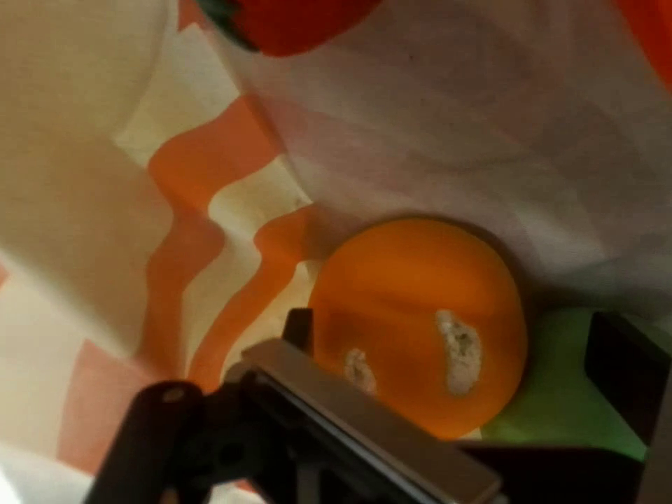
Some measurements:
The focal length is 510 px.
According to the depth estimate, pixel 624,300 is 0.165 m from the camera.
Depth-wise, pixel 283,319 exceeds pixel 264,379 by 0.072 m.
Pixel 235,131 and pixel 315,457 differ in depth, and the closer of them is pixel 315,457.
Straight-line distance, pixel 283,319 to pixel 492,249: 0.076 m.
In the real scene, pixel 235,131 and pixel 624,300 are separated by 0.136 m, point to point.
